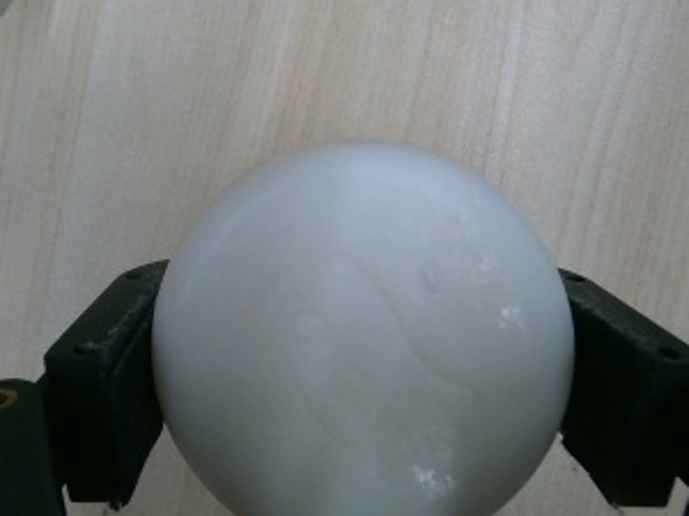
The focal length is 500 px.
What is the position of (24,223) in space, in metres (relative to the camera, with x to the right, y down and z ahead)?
(-0.082, -0.009, 0.120)

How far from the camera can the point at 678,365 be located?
0.069m

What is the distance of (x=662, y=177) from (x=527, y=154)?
36 mm

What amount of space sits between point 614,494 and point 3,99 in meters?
0.152

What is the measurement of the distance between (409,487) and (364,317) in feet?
0.079

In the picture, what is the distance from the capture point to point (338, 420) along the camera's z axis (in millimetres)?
67

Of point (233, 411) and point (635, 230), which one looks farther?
point (635, 230)

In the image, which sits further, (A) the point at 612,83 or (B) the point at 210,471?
(A) the point at 612,83

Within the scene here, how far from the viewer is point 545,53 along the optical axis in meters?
0.131

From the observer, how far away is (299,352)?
67mm

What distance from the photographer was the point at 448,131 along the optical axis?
13.0cm

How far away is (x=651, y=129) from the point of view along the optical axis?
0.442 feet

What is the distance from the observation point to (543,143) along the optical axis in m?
0.132

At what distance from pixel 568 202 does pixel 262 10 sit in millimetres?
92

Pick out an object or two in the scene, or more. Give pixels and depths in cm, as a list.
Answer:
- soap (364, 340): 6.7 cm

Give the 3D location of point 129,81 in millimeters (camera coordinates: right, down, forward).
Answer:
(-55, -45, 122)

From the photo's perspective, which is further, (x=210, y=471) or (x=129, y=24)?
(x=129, y=24)

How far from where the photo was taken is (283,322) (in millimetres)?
67
